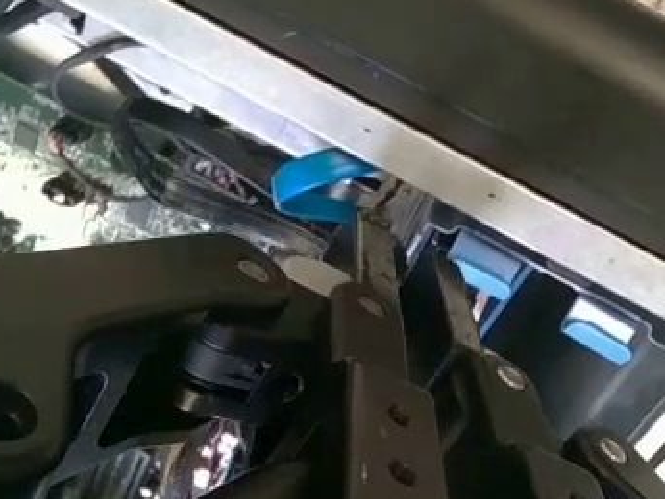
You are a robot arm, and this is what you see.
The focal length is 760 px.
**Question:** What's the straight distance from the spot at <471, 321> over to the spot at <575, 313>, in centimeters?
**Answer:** 4.2 cm

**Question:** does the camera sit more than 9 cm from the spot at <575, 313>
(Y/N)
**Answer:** Y

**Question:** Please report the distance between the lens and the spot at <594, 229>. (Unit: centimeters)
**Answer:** 15.0 cm

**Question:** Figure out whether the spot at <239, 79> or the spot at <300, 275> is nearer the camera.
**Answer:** The spot at <300, 275>

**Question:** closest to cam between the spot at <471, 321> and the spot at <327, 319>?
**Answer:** The spot at <327, 319>

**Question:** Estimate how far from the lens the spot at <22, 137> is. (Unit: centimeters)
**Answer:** 35.4 cm

